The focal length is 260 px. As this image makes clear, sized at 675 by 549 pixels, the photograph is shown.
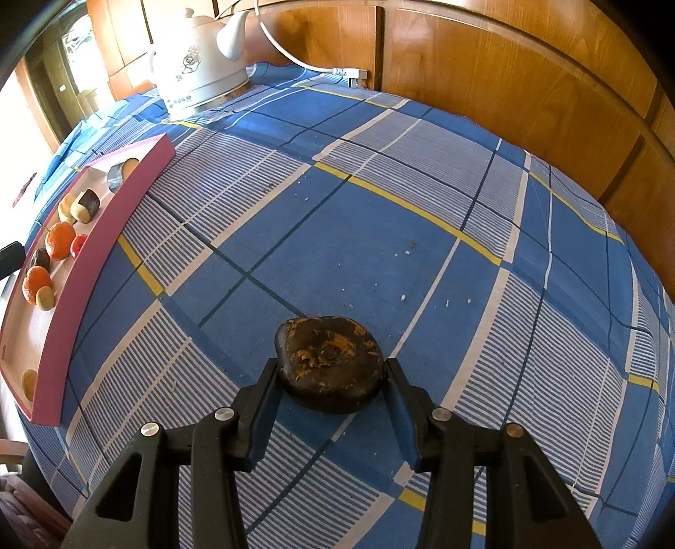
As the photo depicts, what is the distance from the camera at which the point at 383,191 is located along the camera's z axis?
18.3 cm

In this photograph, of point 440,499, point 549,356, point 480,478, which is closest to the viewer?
point 440,499

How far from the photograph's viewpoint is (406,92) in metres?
0.29

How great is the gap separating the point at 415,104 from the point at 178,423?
1.322 ft

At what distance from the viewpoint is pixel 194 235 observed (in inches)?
6.56

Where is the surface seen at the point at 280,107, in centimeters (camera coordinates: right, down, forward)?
(-6.4, -23.2, 25.5)

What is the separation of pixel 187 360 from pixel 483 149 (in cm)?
32.8

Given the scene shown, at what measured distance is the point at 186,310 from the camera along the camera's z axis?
14.0 cm

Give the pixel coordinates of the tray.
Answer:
[97,237]

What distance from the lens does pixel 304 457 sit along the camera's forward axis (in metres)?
0.11

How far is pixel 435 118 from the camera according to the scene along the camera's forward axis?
244 millimetres

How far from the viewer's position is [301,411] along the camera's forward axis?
0.12m

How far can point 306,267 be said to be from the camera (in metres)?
0.15

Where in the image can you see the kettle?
(198,72)

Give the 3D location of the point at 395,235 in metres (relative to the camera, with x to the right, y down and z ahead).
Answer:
(0.041, -0.039, 0.164)

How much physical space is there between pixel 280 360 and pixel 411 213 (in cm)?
13.4

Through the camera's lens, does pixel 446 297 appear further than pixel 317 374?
Yes

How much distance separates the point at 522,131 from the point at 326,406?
393 millimetres

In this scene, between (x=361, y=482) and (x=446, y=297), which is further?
(x=446, y=297)
